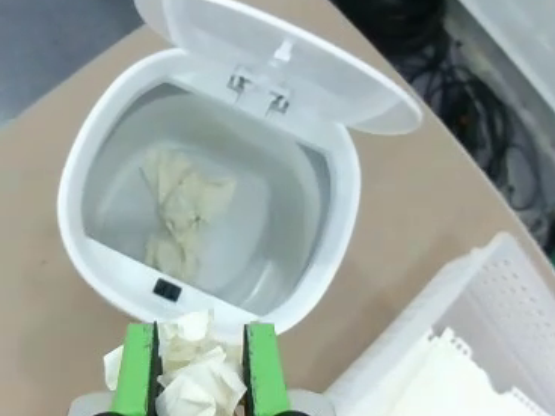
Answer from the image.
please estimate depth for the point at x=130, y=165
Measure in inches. 13.6 in.
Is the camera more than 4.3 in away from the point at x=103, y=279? Yes.
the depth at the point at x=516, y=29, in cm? 142.2 cm.
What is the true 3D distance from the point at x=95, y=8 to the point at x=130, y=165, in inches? 46.2 in.
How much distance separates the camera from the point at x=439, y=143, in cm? 43.6 cm.
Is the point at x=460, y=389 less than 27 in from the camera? Yes.
